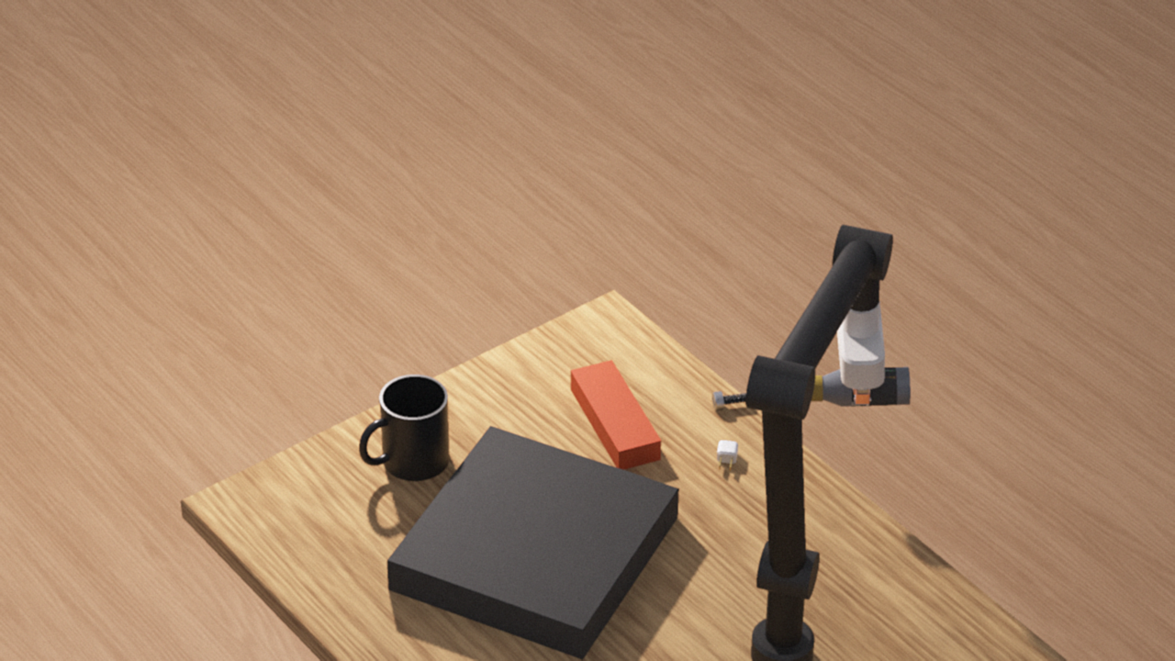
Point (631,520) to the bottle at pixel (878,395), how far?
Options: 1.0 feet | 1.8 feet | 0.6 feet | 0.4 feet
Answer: 1.0 feet
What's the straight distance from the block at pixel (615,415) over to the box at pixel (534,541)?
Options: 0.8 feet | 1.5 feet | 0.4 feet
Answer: 0.8 feet
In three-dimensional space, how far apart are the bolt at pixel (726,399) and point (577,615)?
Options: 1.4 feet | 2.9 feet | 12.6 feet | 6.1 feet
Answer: 1.4 feet
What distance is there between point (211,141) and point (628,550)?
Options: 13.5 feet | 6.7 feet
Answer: 6.7 feet
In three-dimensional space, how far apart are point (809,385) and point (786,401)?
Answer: 0.1 feet.
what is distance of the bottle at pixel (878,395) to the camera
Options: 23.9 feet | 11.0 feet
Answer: 11.0 feet
